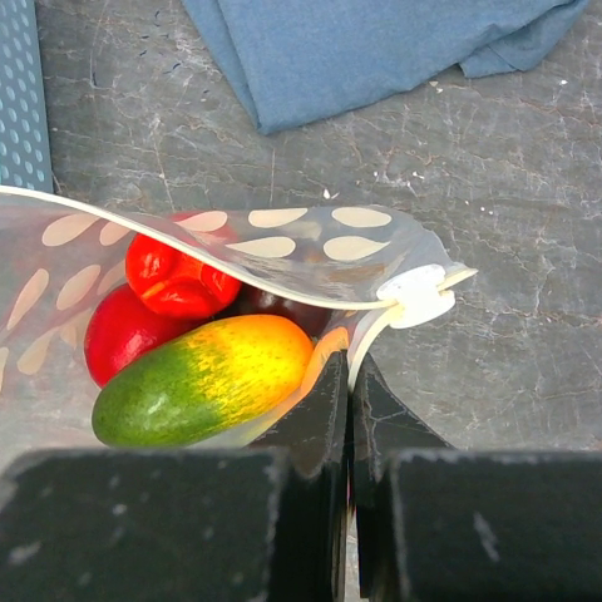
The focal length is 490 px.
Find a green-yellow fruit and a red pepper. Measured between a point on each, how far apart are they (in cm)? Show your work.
Green-yellow fruit: pixel (225, 373), depth ≈ 24.7 cm
Red pepper: pixel (174, 285), depth ≈ 26.3 cm
Offset in the image plane ≈ 5.5 cm
Depth offset = 26.3 − 24.7 = 1.6 cm
Total distance = √(offset in the image plane² + depth offset²) = √(5.5² + 1.6²) = 5.7 cm
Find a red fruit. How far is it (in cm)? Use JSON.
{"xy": [124, 329], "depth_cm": 27.2}
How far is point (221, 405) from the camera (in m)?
0.24
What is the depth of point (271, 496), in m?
0.03
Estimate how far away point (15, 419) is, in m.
0.23
